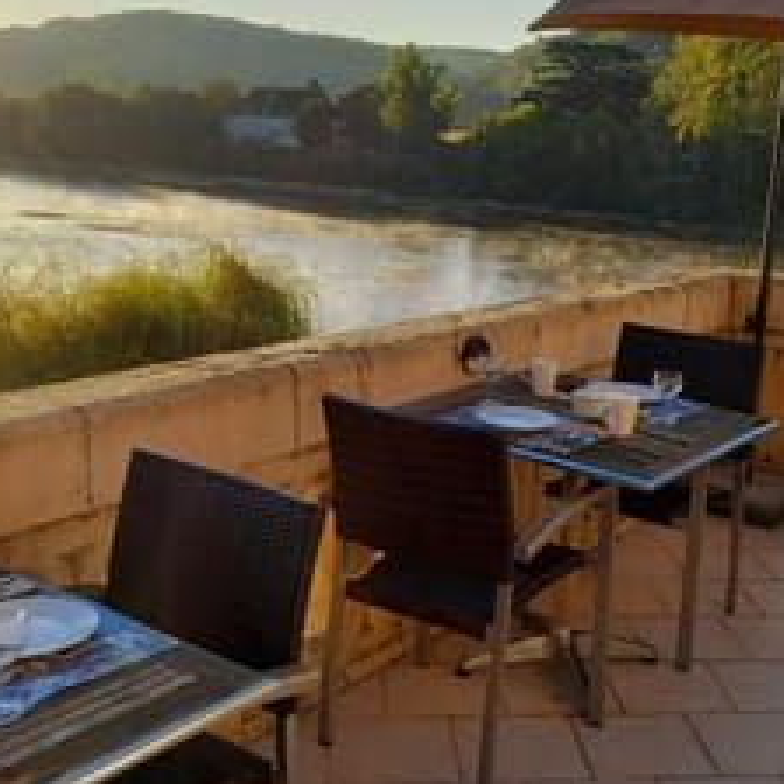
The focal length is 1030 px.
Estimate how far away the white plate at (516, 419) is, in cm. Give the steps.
Edge pixels: (472, 414), (561, 421)
Actual span ≈ 21.9 cm
Span in the image = √((561 − 472)² + (421 − 414)²) = 89 px
Distance from the camera = focal length × actual span / span in the image = 1030 × 21.9 / 89 = 253.4 cm
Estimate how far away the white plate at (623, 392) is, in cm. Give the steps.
Edge pixels: (575, 390), (673, 395)
Actual span ≈ 26.8 cm
Span in the image = √((673 − 575)² + (395 − 390)²) = 98 px
Distance from the camera = focal length × actual span / span in the image = 1030 × 26.8 / 98 = 281.7 cm
